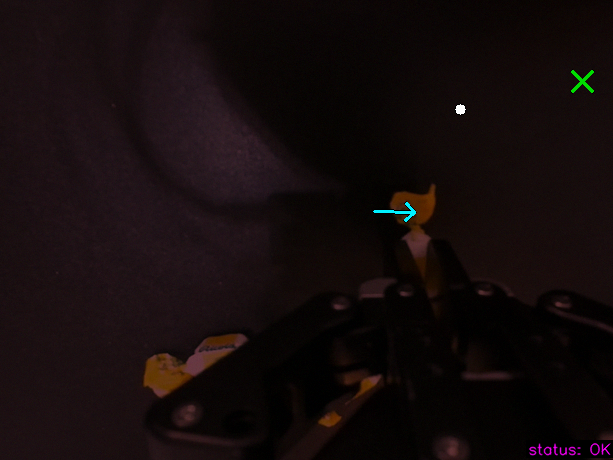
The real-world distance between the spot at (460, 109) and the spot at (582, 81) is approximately 5cm.
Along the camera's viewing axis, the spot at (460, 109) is 17cm out.
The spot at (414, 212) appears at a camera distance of 17cm.
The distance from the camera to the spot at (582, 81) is 16cm.
